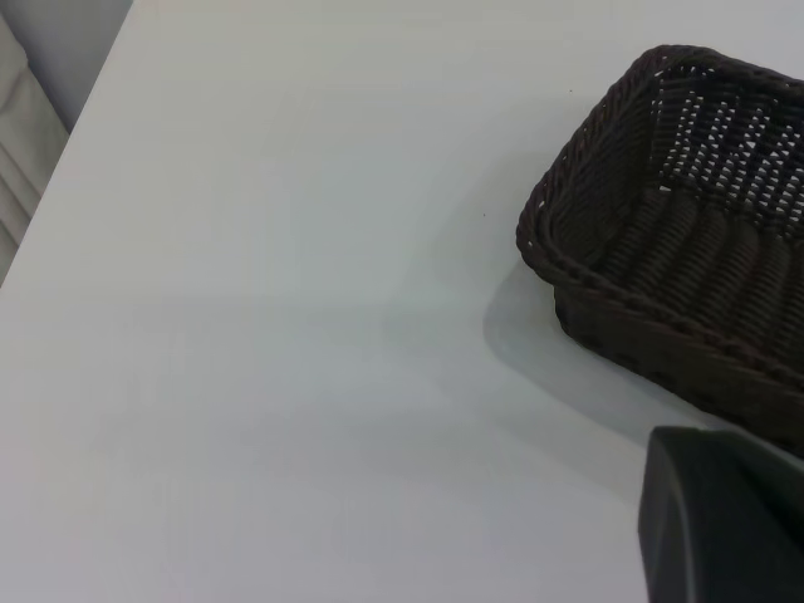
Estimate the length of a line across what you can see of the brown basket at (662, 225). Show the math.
Real size ≈ 21.3 cm
Edges: (660, 47), (660, 383)
Size in the image = 383 - 47 = 336 px
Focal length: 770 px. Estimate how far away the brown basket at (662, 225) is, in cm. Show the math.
Distance = focal length * real size / size in the image = 770 * 21.3 / 336 = 48.8 cm
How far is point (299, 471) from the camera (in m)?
0.427
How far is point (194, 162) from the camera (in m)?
0.557
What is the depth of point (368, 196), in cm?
53.7
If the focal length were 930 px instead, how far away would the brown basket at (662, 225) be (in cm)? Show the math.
Distance = focal length * real size / size in the image = 930 * 21.3 / 336 = 59.0 cm
